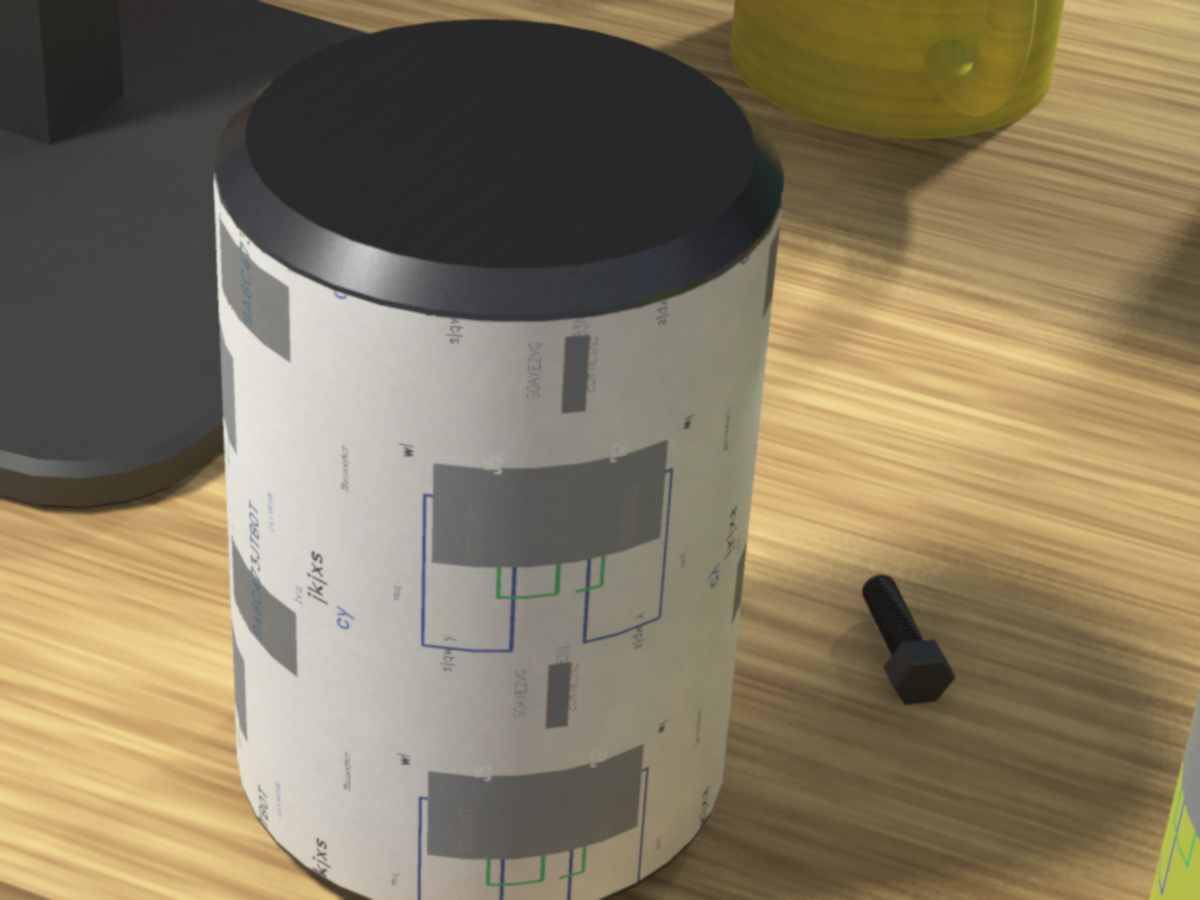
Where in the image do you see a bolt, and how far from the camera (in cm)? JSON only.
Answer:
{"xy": [906, 645], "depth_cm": 42.1}

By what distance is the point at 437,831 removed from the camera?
1.197 ft

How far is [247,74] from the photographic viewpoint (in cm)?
56.4

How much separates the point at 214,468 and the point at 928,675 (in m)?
0.132

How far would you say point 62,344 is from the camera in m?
0.477

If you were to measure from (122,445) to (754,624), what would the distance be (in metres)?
0.112

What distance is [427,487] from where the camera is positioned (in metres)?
0.331

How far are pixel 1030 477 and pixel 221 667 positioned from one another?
0.494ft

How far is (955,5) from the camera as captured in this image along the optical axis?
1.832 ft

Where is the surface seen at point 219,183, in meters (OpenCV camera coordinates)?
(-0.048, -0.034, 0.337)

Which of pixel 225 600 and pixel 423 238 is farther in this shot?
pixel 225 600

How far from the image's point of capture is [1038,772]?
41.2 centimetres

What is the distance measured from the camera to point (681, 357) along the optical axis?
329 millimetres

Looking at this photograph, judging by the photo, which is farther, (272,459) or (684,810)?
(684,810)

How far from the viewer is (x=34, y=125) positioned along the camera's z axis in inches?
21.04

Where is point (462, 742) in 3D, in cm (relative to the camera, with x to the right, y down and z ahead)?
(-1.8, 3.9, 35.5)

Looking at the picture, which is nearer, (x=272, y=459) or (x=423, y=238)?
(x=423, y=238)

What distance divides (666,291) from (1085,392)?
0.645ft
